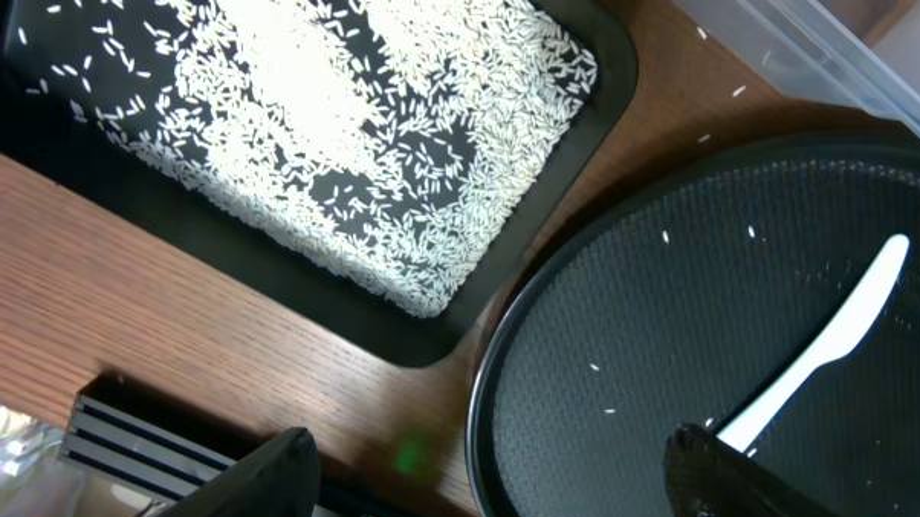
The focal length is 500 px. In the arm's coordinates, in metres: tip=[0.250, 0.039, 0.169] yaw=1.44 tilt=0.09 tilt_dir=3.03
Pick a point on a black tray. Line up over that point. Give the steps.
Black tray: at (63, 147)
Where the gripper would land: (492, 220)
Gap right in the picture ~ -0.210 m
Gap up in the picture ~ 0.036 m
Picture right, in the arm's axes = (cos(yaw), sin(yaw)) = (cos(1.44), sin(1.44)) = (0.130, 0.991)
Picture up, in the arm's axes = (-sin(yaw), cos(yaw)) = (-0.991, 0.130)
Move = gap right * picture right + gap up * picture up = -0.210 * (0.130, 0.991) + 0.036 * (-0.991, 0.130) = (-0.063, -0.203) m
New position = tip + move = (0.250, 0.039) + (-0.063, -0.203) = (0.187, -0.164) m
Length of the move = sqrt((-0.063)**2 + (-0.203)**2) = 0.213 m
Lined up to begin with (within 0.02 m)? 0.213 >= 0.02, so no
